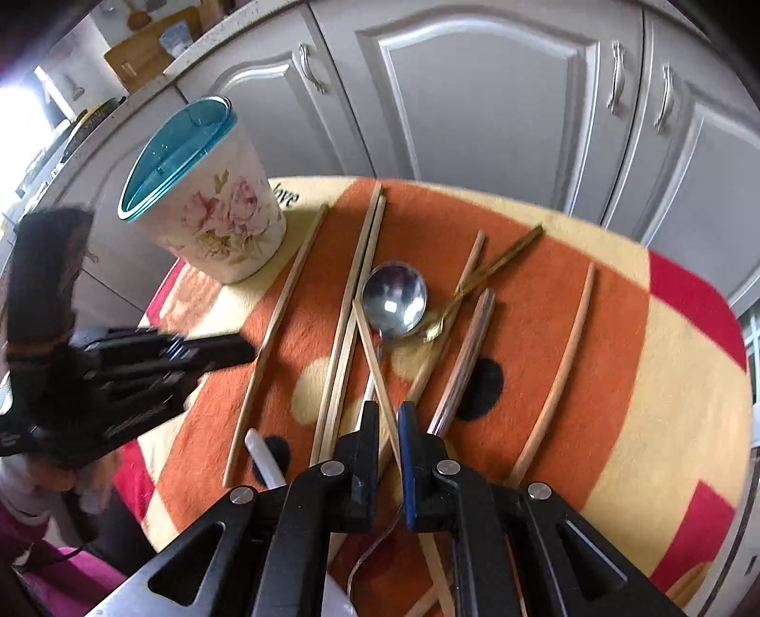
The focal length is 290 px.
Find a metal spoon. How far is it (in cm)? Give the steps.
Pixel: (394, 292)
Opposite edges: (366, 316), (426, 298)
Size in pixels = sqrt((426 - 366)^2 + (316 - 298)^2) = 63 px
Physical size ≈ 3.7 cm
Distance = focal length * physical size / size in pixels = 290 * 3.7 / 63 = 17.0 cm
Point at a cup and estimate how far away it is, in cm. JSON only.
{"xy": [196, 191], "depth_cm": 14.3}
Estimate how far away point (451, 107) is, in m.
0.328
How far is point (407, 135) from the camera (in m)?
0.409
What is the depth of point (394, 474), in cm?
14.1
